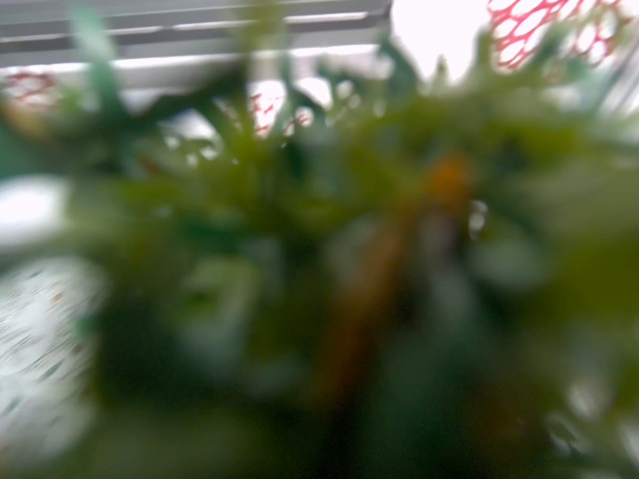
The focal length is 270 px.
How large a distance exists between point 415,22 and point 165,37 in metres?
0.26

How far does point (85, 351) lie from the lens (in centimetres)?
8.7

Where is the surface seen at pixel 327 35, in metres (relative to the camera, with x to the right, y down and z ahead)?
(0.008, -0.174, 0.241)

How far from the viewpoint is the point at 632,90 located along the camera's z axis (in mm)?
292

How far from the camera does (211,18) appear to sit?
237mm

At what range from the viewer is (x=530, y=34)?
0.967 feet

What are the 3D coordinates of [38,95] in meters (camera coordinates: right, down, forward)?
(-0.384, -0.184, 0.387)

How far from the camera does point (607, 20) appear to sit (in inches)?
11.00

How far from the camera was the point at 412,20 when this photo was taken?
0.29 meters

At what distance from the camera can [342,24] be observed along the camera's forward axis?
23.5 centimetres

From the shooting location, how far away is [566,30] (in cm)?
28.8

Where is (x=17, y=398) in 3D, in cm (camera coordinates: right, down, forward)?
(-41.9, 20.7, 40.2)

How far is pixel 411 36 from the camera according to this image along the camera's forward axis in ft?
1.00
